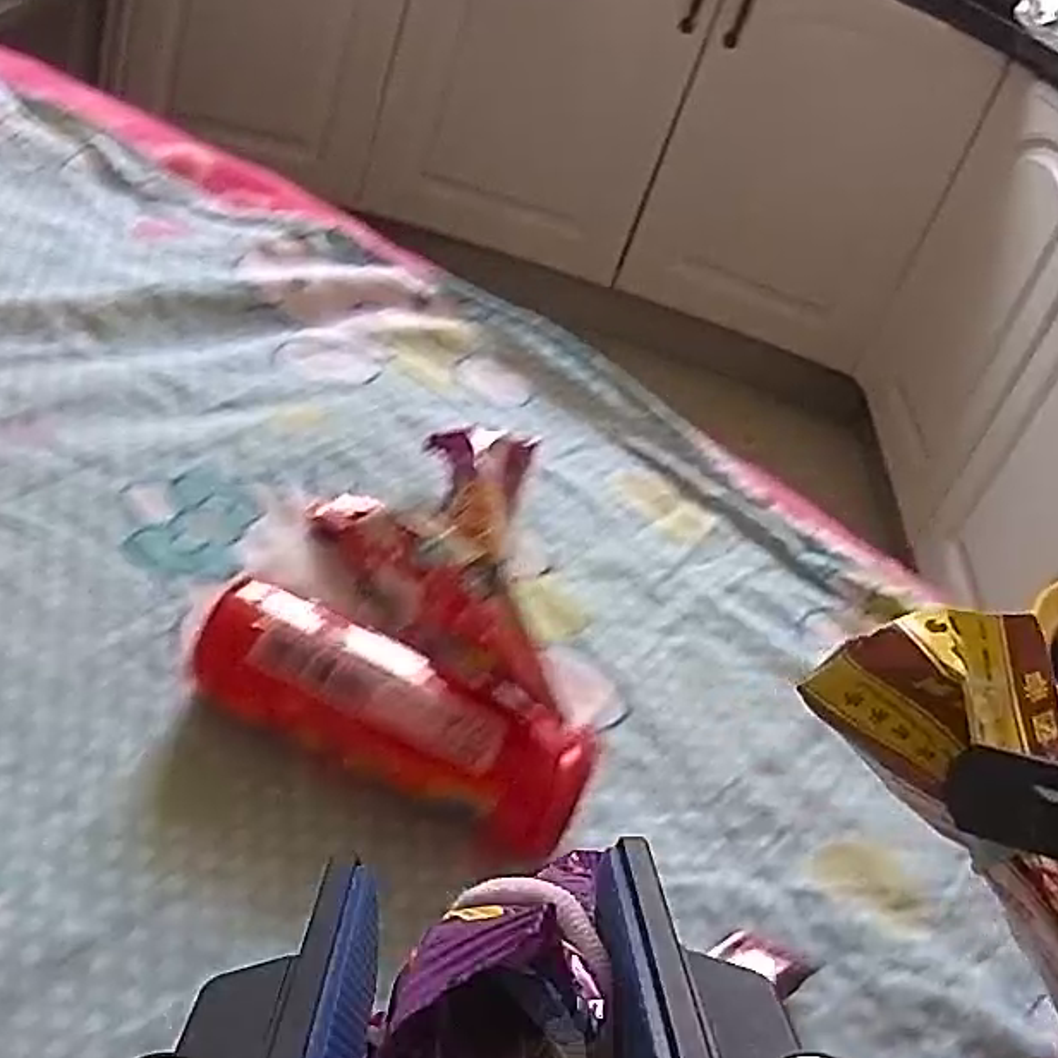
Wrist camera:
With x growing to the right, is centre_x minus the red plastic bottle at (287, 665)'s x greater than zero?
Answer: Yes
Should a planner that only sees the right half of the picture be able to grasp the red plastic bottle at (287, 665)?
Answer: No
